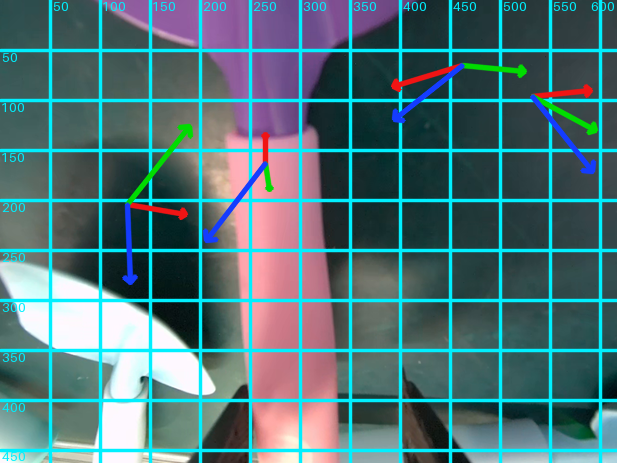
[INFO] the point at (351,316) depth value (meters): 0.100
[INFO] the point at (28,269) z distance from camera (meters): 0.087
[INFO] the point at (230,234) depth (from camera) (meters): 0.086
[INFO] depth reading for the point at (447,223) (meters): 0.074
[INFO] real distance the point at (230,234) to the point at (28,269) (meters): 0.055
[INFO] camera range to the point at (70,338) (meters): 0.117
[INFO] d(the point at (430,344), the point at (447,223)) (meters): 0.047
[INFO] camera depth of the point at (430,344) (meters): 0.102
